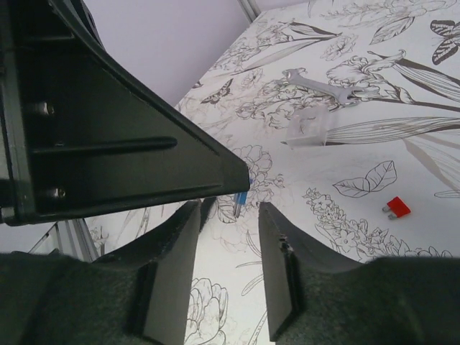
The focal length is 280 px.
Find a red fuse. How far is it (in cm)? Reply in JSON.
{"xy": [397, 206], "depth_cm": 26.7}
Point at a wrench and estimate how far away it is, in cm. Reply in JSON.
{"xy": [343, 95], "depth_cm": 40.0}
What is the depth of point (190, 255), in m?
0.119
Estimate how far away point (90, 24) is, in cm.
13.2
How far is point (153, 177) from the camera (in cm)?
11.3
